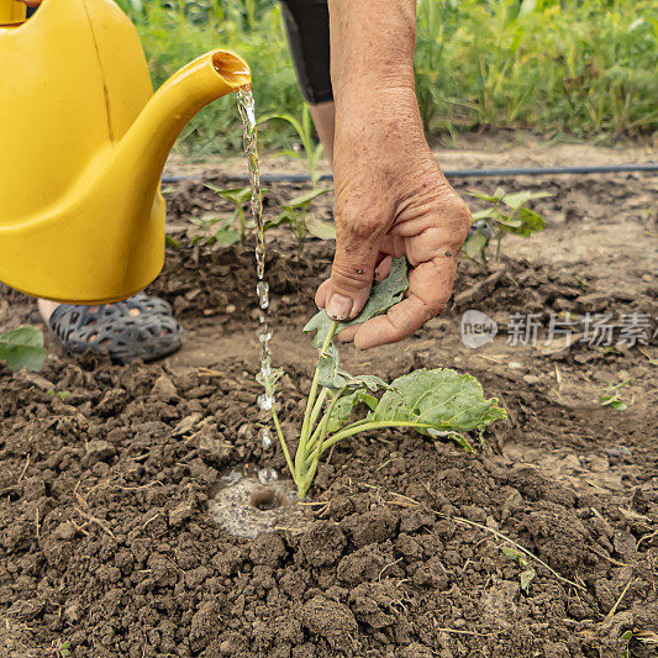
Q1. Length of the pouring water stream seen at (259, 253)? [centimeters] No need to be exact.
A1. approx. 24 centimeters

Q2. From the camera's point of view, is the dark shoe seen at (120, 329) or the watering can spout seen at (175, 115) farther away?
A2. the dark shoe

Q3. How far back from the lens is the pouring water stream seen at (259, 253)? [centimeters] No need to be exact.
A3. approx. 69 centimeters

